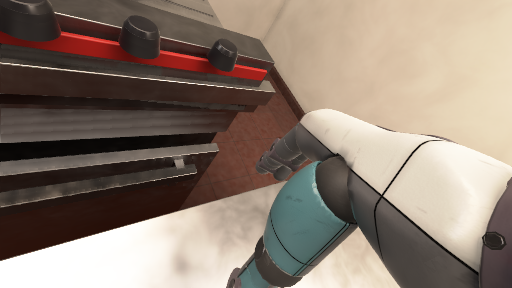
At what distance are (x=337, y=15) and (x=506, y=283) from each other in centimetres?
234.2

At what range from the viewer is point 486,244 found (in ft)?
0.159

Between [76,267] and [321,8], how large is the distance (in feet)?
8.092

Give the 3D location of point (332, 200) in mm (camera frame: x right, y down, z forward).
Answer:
(32, 24, 89)

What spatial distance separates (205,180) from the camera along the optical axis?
1331 millimetres

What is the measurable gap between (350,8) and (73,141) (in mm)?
2175

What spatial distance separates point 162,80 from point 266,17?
252.5cm

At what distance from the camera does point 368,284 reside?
1.350 ft

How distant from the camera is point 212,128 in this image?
594mm

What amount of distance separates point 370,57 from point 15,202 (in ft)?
6.898

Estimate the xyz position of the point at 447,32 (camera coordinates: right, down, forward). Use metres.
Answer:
(1.245, -0.725, 1.377)

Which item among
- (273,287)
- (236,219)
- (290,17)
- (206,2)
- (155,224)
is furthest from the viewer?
(290,17)

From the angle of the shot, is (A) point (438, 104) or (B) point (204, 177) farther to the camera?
(A) point (438, 104)

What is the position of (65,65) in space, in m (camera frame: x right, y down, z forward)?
(-0.252, -0.104, 0.280)

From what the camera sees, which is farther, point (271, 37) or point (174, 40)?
point (271, 37)

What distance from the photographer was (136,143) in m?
0.590

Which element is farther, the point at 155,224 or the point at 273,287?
the point at 155,224

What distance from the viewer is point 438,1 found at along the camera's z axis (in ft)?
4.588

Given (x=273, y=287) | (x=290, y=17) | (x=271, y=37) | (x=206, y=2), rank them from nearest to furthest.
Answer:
(x=273, y=287) → (x=206, y=2) → (x=290, y=17) → (x=271, y=37)

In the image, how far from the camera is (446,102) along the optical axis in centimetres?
140.8

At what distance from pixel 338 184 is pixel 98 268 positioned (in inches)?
11.20

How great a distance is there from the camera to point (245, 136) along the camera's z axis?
5.728 feet

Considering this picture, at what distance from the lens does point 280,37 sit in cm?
248.0
